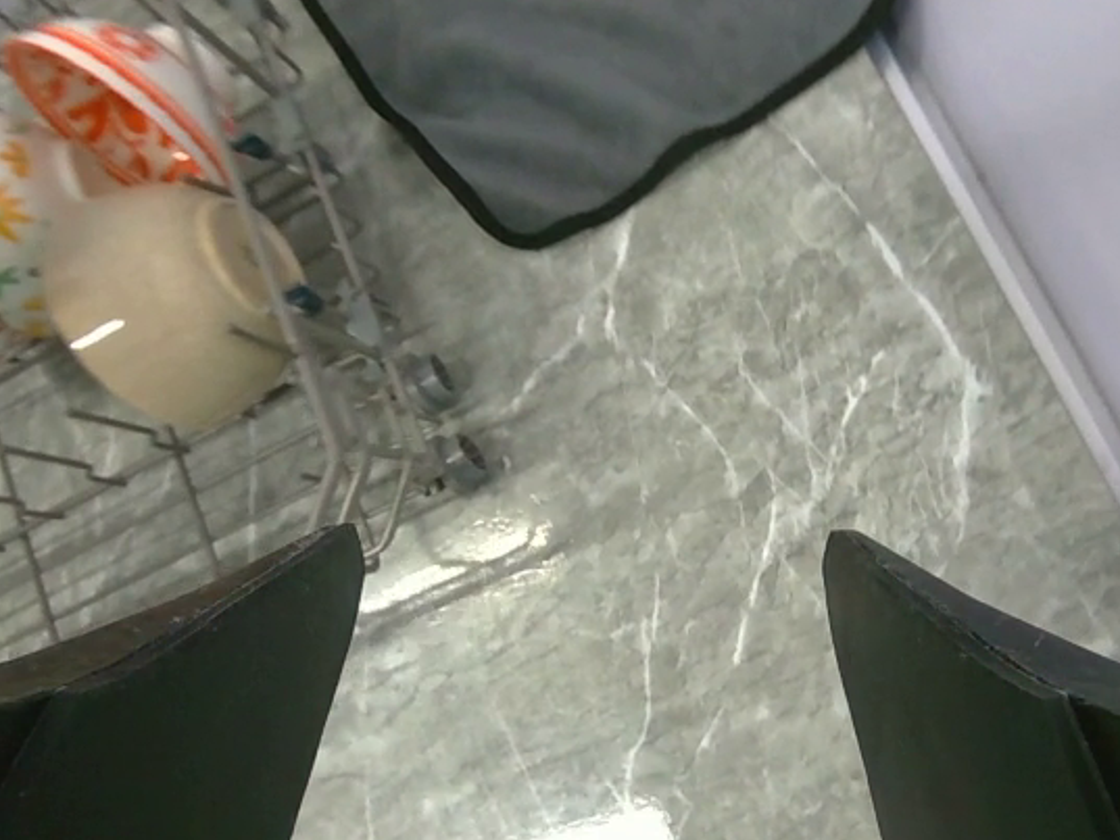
Before I do anything, I need to know how wide the plain cream bowl at (157, 294) is. Roughly is fine. Answer in a sentence.
Edge to edge, the plain cream bowl at (157, 294) spans 81 millimeters.
In this picture, how far from the camera is the plain cream bowl at (157, 294)? Roughly is fine. Answer in a sentence.
The plain cream bowl at (157, 294) appears at a camera distance of 335 millimeters.
